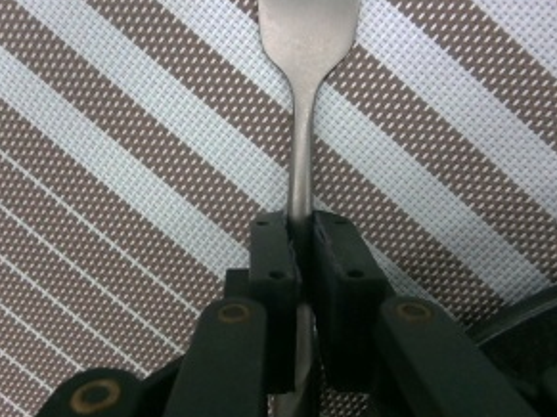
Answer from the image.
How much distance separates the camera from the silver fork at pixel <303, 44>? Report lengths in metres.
Depth: 0.092m.
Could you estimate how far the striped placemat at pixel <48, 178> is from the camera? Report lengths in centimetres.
Roughly 11.3cm from the viewpoint.
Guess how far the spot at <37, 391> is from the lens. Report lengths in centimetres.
Approximately 12.4cm.
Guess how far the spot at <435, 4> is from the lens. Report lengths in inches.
The camera is 3.9in from the spot at <435, 4>.
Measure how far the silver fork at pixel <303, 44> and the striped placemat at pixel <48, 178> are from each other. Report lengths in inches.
I get 3.0in.
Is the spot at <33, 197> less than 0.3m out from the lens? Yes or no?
yes
